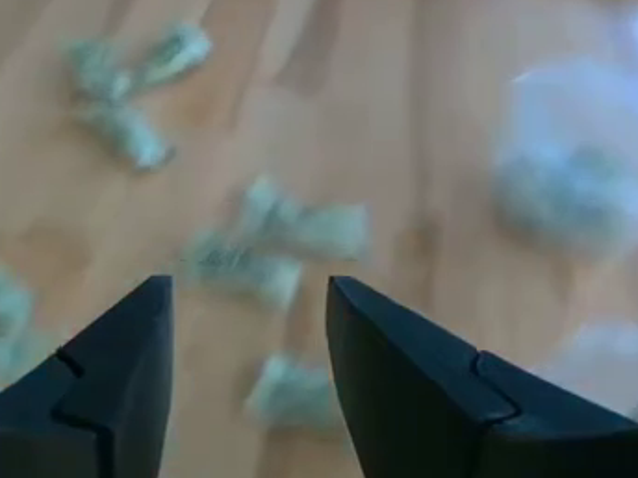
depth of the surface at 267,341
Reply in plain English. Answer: Somewhere near 25 centimetres.
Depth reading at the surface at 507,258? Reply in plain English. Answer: It's roughly 32 centimetres from the lens.
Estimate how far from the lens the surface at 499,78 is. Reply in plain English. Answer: Looks like 41 centimetres.
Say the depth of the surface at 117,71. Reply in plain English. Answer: It's 32 centimetres away.
